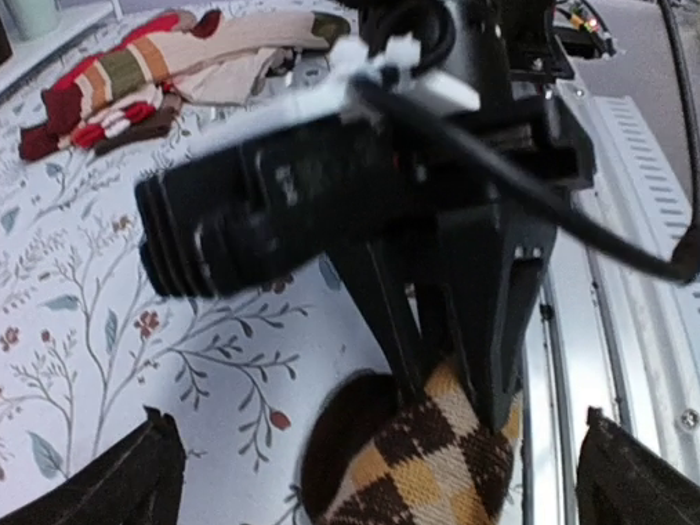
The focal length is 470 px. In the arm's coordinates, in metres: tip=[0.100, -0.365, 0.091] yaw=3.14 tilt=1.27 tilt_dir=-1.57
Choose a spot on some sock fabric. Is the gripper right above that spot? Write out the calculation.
Sock fabric: at (427, 485)
Spot straight below the gripper: (381, 486)
Offset right in the image ≈ 0.013 m
Offset up in the image ≈ 0.000 m
Image right, in the arm's axes = (cos(yaw), sin(yaw)) = (cos(3.14), sin(3.14)) = (-1.000, 0.002)
Image up, in the arm's axes = (-sin(yaw), cos(yaw)) = (-0.002, -1.000)
Move = offset right × image right + offset up × image up = 0.013 × (-1.000, 0.002) + 0.000 × (-0.002, -1.000) = (-0.013, 0.000) m
Goal = tip + move = (0.100, -0.365) + (-0.013, 0.000) = (0.087, -0.365) m
Distance to move = √((-0.013)² + 0.000²) = 0.013 m
Lined up (within 0.02 m)? 0.013 < 0.02, so yes
